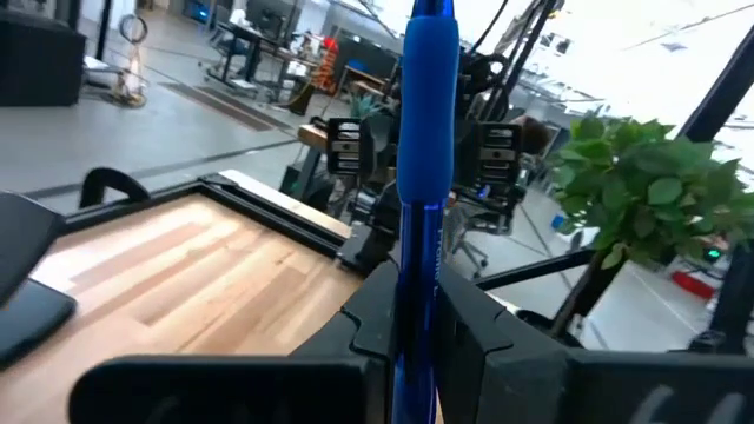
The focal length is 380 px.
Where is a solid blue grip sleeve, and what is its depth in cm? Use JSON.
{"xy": [430, 42], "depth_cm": 7.9}
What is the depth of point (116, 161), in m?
2.698
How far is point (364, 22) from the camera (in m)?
5.282
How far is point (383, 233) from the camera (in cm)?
71.8
